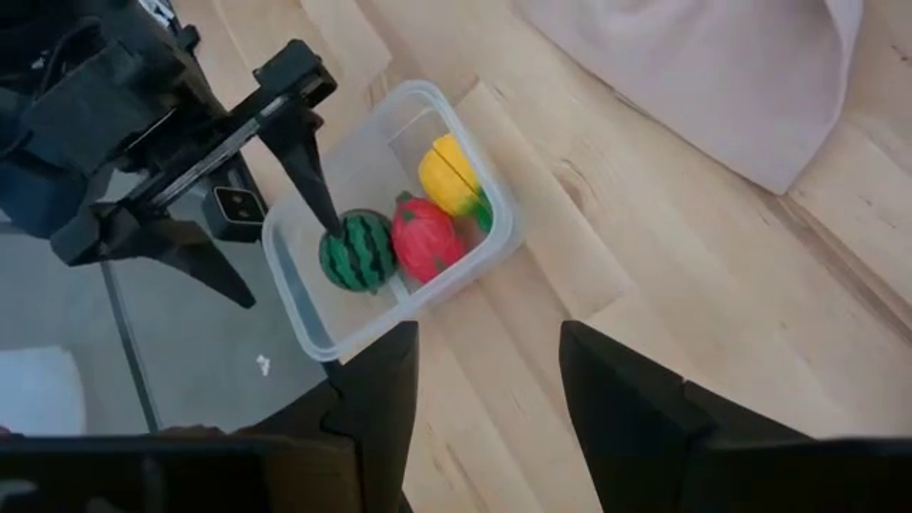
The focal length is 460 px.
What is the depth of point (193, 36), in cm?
53.3
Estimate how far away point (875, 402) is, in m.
0.23
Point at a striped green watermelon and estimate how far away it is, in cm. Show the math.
Position in the image: (356, 252)
Opposite edges: (357, 210), (357, 291)
Size in pixels = 291 − 210 = 81 px
Actual size ≈ 6.0 cm
Distance = focal length × actual size / size in pixels = 460 × 6.0 / 81 = 34.1 cm
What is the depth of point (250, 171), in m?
0.48
